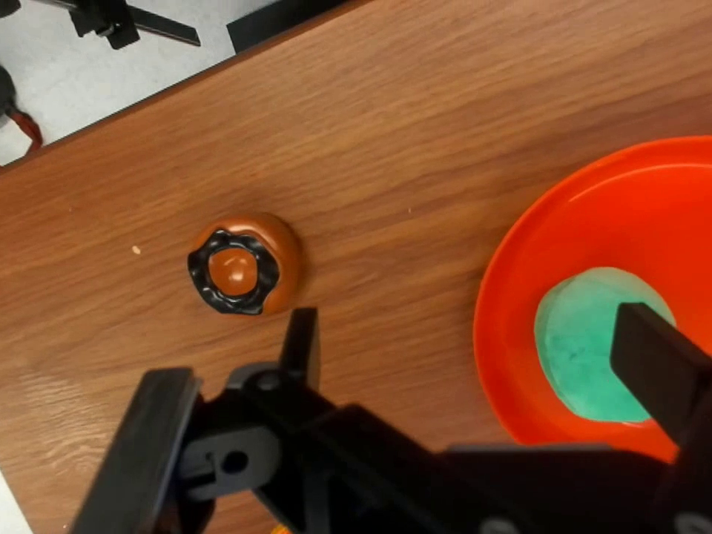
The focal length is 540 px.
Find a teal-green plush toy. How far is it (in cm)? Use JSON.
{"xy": [574, 325], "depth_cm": 24.5}
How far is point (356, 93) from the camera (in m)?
0.285
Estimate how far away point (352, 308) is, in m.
0.317
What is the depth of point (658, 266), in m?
0.275
